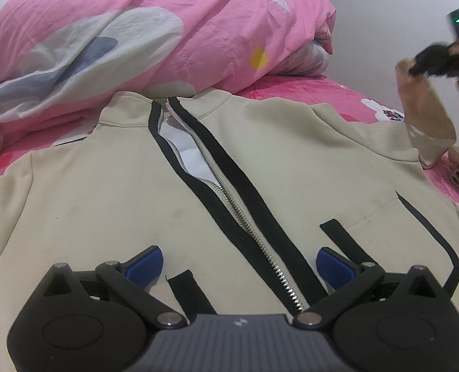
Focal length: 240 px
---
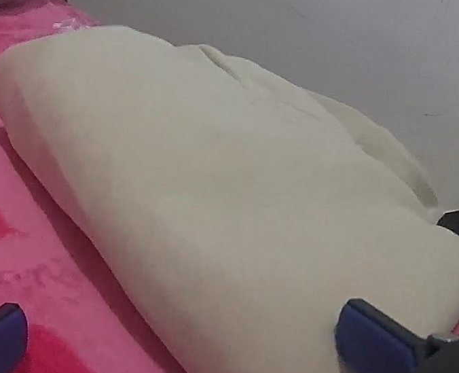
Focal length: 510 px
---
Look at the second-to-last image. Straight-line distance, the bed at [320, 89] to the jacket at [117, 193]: five hundred fifty-eight millimetres.
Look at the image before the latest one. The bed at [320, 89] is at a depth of five hundred fifty-three millimetres.
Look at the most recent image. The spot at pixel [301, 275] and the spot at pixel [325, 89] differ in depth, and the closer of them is the spot at pixel [301, 275].
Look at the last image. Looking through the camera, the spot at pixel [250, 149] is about two hundred six millimetres away.
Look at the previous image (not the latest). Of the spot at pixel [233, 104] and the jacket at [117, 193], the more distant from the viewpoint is the spot at pixel [233, 104].
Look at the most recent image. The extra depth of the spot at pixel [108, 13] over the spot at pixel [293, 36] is three hundred sixty-seven millimetres.
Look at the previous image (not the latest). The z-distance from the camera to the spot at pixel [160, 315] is sixty-three millimetres.
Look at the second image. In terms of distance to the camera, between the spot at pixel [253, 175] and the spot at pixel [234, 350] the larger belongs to the spot at pixel [253, 175].
